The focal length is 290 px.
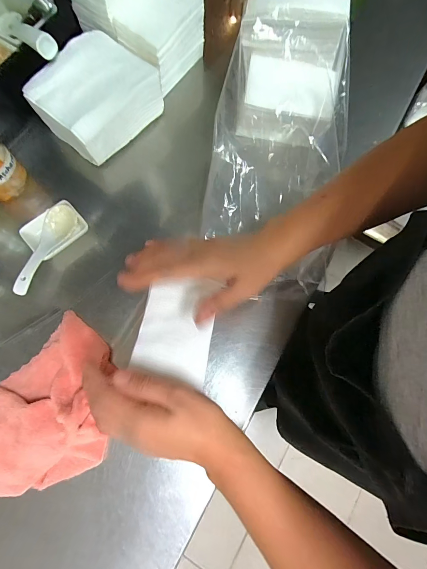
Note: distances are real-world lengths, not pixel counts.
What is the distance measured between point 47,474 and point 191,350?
0.22 meters

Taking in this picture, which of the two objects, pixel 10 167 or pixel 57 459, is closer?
pixel 57 459

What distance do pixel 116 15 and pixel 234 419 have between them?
579 millimetres

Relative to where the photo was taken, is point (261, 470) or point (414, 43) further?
point (414, 43)

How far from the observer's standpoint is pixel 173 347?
31.7cm

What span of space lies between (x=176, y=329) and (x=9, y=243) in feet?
1.14

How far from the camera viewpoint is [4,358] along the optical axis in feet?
1.23

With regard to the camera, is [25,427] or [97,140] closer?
[25,427]

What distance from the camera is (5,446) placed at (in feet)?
1.09

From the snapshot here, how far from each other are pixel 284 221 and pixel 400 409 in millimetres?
193

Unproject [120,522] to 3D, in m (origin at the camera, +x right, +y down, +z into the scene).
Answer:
(-0.107, 0.273, 0.336)

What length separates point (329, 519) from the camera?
0.25 metres

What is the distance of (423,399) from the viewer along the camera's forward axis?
0.614ft

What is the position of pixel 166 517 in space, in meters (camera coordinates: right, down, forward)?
(-0.054, 0.266, 0.335)

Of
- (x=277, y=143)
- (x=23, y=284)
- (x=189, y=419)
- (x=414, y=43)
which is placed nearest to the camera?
(x=189, y=419)

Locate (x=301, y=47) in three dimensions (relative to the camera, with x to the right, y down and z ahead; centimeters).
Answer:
(11.6, -31.1, 38.5)

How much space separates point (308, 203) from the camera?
310 millimetres

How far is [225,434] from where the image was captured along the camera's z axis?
0.852ft

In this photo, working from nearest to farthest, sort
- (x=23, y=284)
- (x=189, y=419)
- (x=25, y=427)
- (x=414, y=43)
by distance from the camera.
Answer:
1. (x=189, y=419)
2. (x=25, y=427)
3. (x=23, y=284)
4. (x=414, y=43)

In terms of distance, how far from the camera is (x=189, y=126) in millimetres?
661

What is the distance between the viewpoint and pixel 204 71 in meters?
0.56

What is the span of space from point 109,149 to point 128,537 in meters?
0.51

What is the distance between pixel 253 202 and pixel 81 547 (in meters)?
0.47
